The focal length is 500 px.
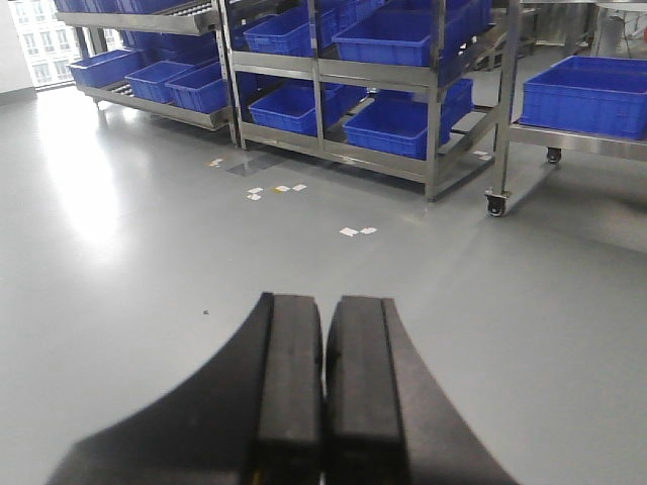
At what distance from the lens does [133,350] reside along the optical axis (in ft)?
4.667

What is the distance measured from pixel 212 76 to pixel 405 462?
319.6 cm

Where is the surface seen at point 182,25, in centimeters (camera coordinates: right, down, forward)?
(-69.1, -104.4, 269.0)

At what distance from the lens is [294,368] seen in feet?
0.299

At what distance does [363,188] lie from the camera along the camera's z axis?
228.3cm

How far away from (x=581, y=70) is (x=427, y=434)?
2.378m

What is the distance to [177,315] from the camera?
60.99 inches

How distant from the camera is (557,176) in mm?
2261

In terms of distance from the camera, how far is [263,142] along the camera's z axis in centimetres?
268.6

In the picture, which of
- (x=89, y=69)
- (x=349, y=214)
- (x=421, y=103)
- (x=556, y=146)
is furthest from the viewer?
(x=89, y=69)

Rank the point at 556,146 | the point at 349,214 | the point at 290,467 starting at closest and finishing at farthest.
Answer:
the point at 290,467
the point at 556,146
the point at 349,214

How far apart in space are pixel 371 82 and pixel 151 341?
1.350 meters

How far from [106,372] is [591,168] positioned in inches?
85.83

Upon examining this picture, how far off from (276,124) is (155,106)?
37.81 inches

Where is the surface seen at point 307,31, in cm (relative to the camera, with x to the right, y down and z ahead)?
(-1.7, -90.2, 239.4)

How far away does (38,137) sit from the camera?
330.9 centimetres

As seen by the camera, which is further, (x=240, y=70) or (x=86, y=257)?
(x=240, y=70)

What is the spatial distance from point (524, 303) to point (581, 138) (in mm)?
636

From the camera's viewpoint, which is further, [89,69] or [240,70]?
[89,69]

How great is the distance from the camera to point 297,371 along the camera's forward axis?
0.090 metres

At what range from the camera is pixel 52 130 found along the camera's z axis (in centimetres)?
343.5

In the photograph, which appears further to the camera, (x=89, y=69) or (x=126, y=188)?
(x=89, y=69)

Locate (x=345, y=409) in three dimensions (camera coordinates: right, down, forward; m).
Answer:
(0.005, 0.031, 0.081)
